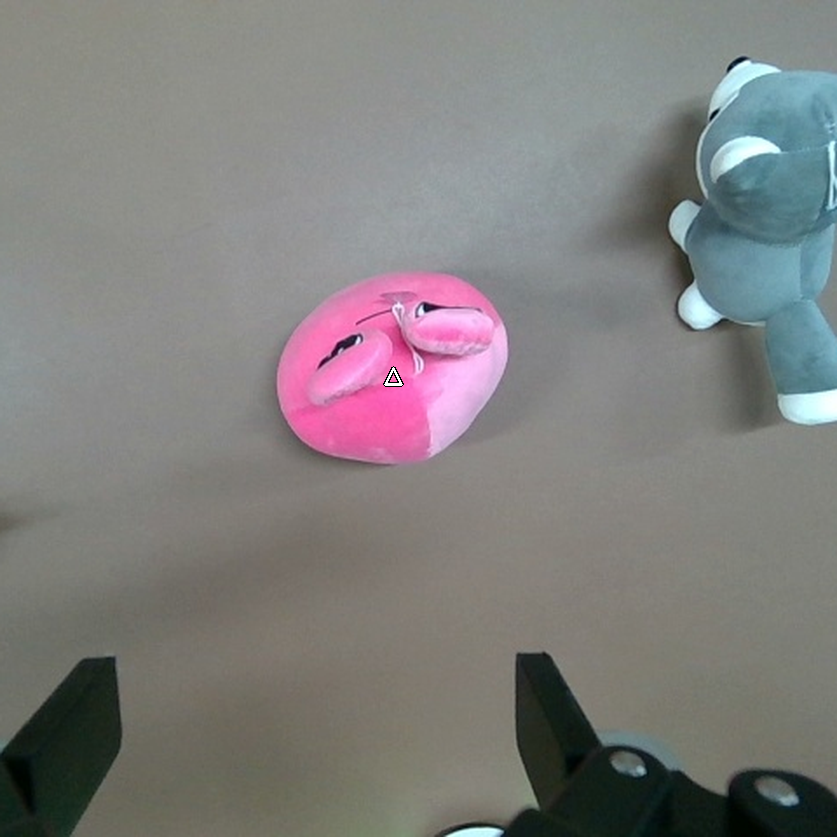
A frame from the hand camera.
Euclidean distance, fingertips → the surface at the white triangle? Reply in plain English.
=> It measures 12.3 inches.
